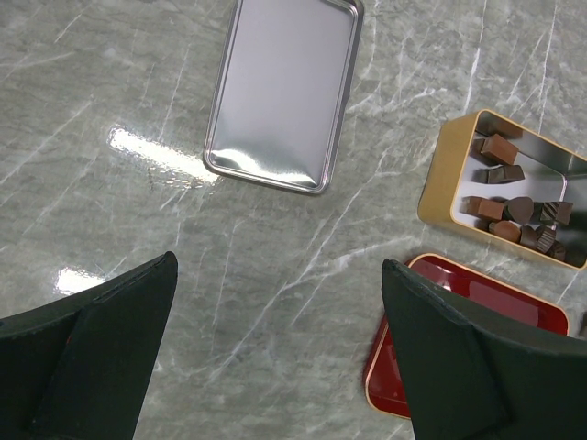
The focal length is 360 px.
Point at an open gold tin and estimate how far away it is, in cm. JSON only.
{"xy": [440, 174], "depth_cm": 36.0}
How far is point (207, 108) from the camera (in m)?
0.316
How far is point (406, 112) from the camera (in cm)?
37.1
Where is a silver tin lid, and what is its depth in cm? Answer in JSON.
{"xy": [280, 92], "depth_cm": 33.2}
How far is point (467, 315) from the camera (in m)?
0.086
